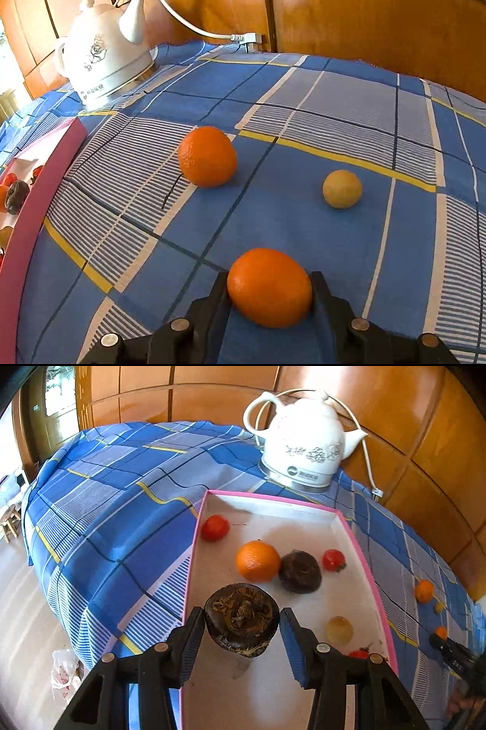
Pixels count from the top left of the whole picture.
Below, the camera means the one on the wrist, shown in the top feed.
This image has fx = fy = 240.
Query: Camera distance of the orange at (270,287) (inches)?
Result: About 3.8 inches
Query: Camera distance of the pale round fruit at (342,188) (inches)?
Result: About 5.4 inches
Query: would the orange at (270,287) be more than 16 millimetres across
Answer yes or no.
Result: Yes
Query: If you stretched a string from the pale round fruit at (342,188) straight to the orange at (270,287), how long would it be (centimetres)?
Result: About 7.4 centimetres
